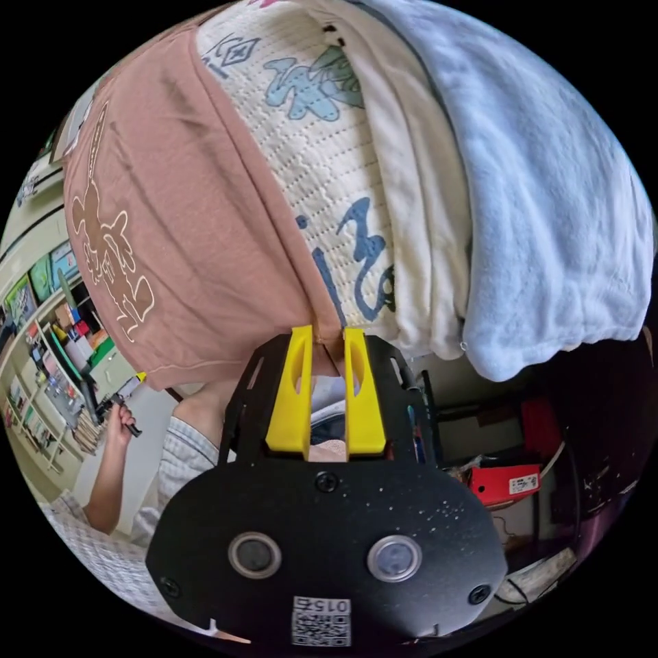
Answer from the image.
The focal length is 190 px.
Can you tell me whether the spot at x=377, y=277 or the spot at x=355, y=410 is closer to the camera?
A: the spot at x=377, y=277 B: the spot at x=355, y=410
B: the spot at x=355, y=410

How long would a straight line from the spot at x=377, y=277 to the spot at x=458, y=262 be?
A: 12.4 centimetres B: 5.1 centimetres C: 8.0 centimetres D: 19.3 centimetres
B: 5.1 centimetres

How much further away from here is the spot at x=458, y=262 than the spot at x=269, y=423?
2.1 centimetres

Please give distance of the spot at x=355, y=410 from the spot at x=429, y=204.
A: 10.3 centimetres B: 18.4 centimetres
A: 10.3 centimetres

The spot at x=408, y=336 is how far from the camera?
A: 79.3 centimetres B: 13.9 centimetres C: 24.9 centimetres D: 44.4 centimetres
B: 13.9 centimetres

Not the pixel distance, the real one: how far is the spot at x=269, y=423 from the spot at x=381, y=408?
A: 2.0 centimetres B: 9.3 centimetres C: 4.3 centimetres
C: 4.3 centimetres

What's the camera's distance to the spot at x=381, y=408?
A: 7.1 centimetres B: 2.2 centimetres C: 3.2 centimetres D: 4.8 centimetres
A: 7.1 centimetres

